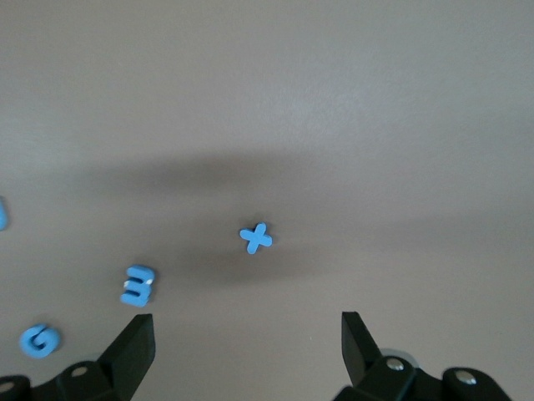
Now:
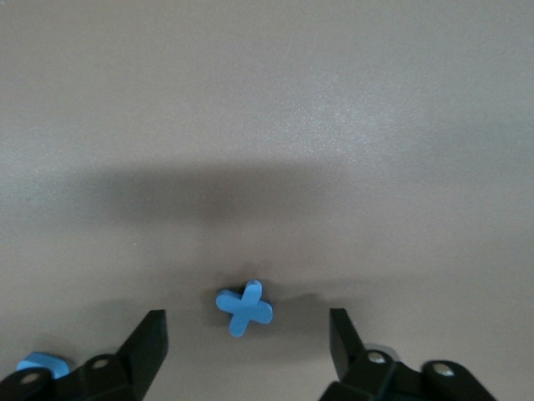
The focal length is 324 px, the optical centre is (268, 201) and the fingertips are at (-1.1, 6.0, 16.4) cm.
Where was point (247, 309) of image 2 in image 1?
[257, 238]
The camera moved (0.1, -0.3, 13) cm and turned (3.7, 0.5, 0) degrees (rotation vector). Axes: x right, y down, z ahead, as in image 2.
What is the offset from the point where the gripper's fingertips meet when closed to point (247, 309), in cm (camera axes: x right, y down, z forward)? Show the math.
Match in image 1: (257, 238)
Lens distortion: small
Without the rotation = (257, 238) rotated by (-3.7, -0.5, 0) degrees = (254, 259)
Parallax in y = 259 - 309 = -50 px
Pixels from centre = 259 - 201 = 58 px
Depth = (focal length * move down - pixels from centre * move ahead) / parallax = (324 * (-0.3) - 58 * 13) / (-50) = (-97.2 - 754) / (-50) = -851.2 / (-50) = 17.0 cm
Right of the camera = (x - centre x) * depth / focal length = (247 - 268) * 17.0 / 324 = -1.1 cm
Down from the camera = (y - centre y) * depth / focal length = (309 - 201) * 17.0 / 324 = 5.7 cm
From the fingertips = (right, down, depth) - fingertips = (-1.1, 5.7, 17.0) - (-1.1, 6.0, 16.4) = (0.0, -0.3, 0.6) cm
Would the fingertips close on that exact spot? maybe
